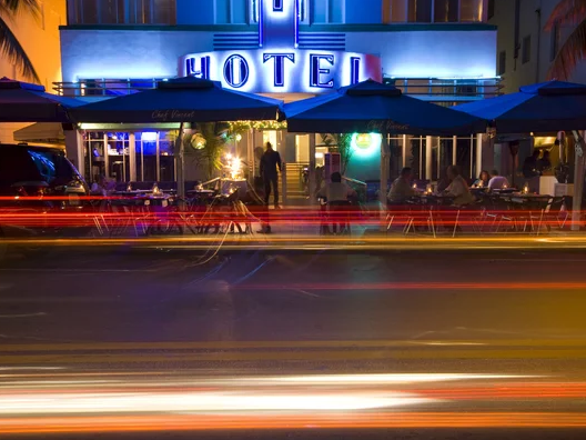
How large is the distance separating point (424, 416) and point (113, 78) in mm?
18114

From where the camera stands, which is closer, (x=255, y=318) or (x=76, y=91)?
(x=255, y=318)

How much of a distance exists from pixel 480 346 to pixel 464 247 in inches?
228

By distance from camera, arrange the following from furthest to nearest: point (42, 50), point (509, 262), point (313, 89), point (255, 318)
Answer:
point (42, 50)
point (313, 89)
point (509, 262)
point (255, 318)

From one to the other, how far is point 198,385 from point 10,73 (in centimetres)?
2291

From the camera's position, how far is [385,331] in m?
6.30

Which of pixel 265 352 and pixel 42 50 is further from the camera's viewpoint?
pixel 42 50

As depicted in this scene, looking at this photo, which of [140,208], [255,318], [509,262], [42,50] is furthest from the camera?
[42,50]

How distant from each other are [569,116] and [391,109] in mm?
3163

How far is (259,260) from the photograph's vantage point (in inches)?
404

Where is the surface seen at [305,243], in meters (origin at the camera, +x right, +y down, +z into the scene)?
(0.24, 0.45, 11.63)

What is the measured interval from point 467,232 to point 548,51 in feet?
45.1

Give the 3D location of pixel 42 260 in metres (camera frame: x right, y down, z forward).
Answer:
(-4.18, 0.68, 10.35)

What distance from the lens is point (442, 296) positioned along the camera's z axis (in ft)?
25.5

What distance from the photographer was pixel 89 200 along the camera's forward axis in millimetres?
11276

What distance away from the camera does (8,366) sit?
17.1ft

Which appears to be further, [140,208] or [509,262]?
[140,208]

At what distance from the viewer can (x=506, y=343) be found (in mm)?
5842

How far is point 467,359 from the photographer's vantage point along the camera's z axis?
537 cm

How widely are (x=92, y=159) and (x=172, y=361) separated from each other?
16.0m

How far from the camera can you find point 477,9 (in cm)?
2036

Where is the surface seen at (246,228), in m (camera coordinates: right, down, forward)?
(-0.95, 0.17, 12.71)

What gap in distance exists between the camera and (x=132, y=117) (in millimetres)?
11001
